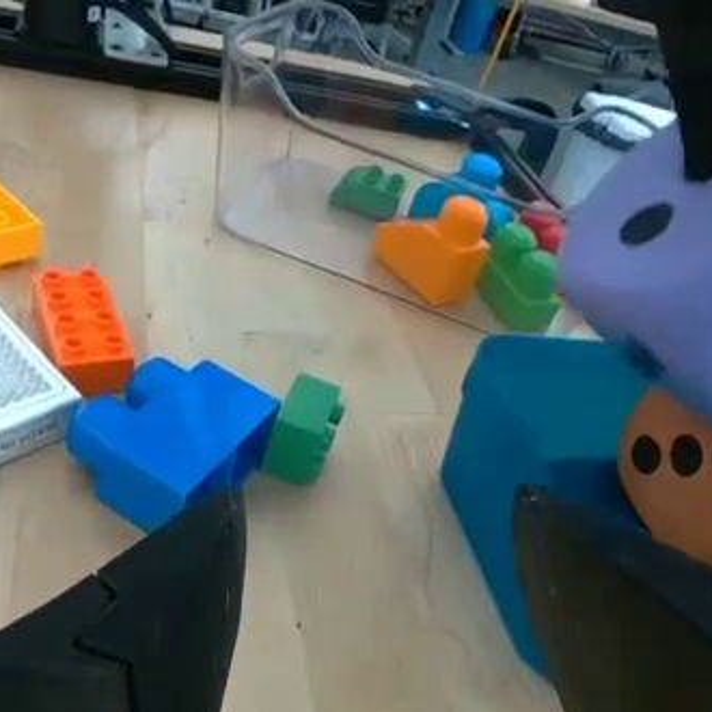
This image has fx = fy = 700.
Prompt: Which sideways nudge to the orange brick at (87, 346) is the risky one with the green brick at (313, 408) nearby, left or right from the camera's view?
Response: right

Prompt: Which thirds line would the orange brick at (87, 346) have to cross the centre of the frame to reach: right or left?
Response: right

